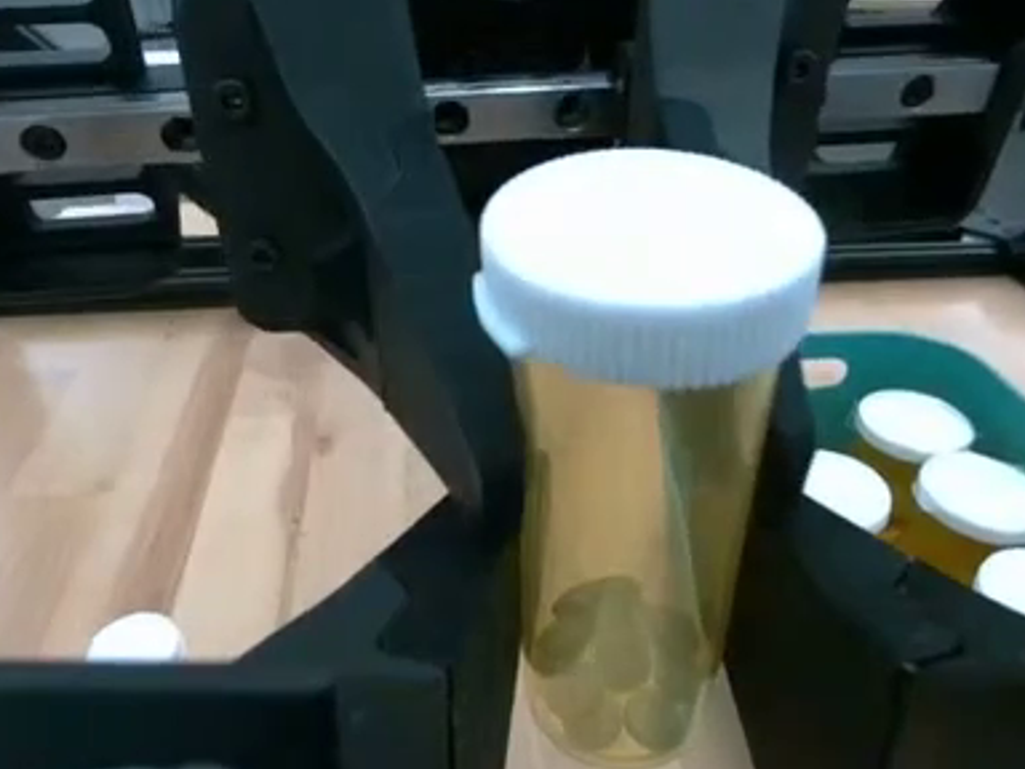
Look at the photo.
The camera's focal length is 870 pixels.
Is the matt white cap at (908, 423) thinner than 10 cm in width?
yes
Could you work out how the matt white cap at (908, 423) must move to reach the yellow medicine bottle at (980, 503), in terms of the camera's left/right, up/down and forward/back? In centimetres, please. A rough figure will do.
right by 1 cm, down by 2 cm, back by 4 cm
